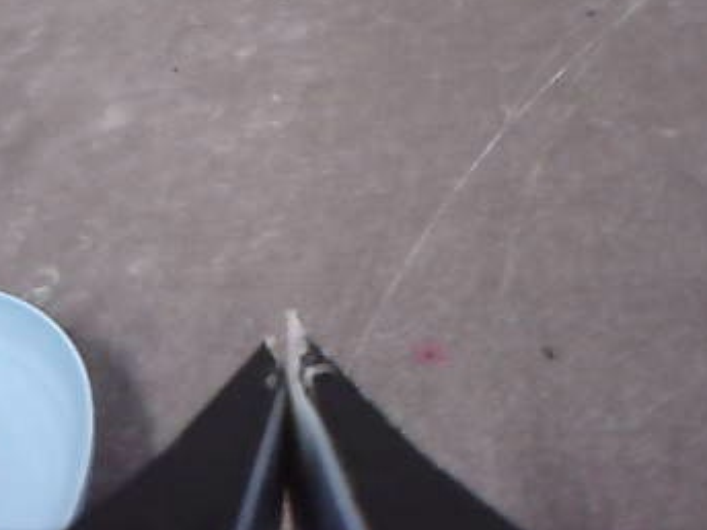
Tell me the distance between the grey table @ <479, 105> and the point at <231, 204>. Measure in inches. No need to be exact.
5
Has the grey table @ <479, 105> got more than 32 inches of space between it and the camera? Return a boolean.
False
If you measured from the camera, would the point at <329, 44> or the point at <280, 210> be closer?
point at <280, 210>
